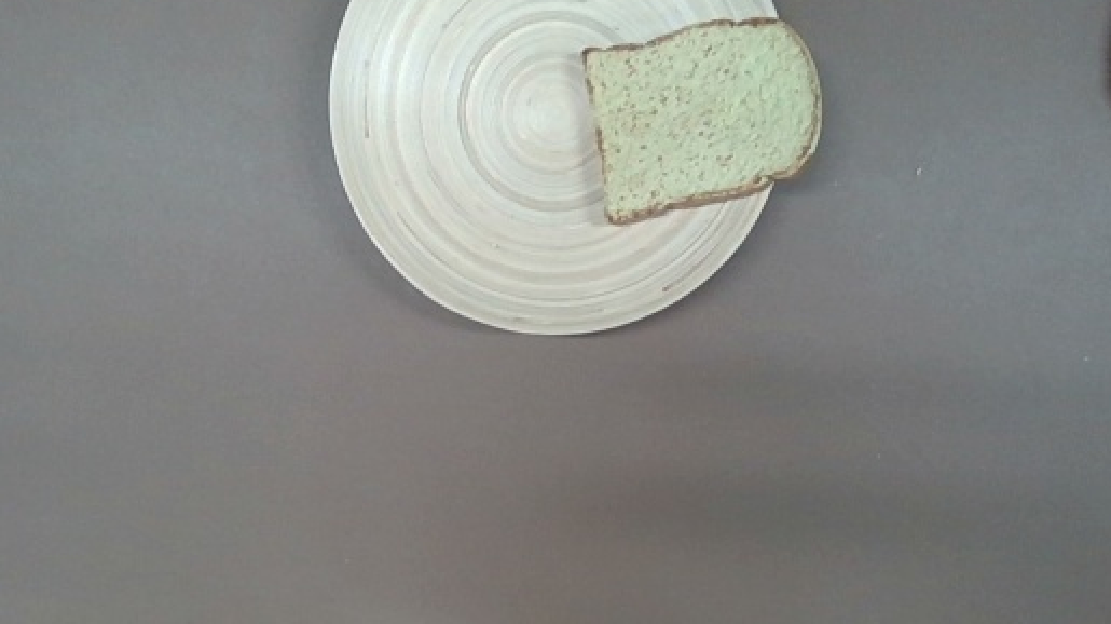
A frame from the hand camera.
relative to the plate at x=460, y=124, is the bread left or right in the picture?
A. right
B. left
A
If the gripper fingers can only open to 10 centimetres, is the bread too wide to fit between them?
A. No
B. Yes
B
